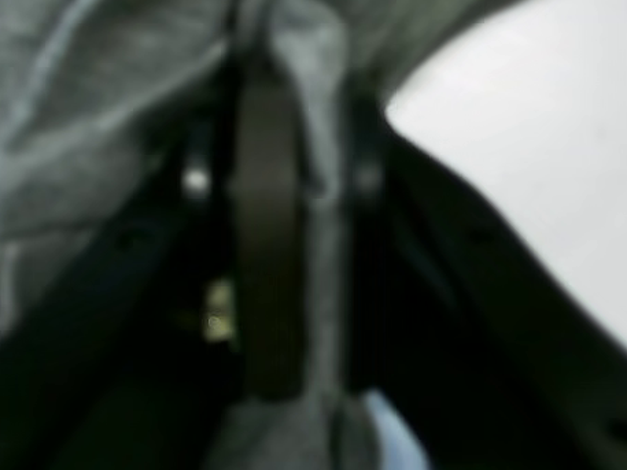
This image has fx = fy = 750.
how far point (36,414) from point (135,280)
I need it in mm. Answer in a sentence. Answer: Point (36,414) and point (135,280) sit about 19 mm from each other.
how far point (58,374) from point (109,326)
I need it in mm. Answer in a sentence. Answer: Point (58,374) and point (109,326) sit about 7 mm from each other.
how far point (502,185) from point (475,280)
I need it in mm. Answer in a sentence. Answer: Point (502,185) and point (475,280) sit about 69 mm from each other.
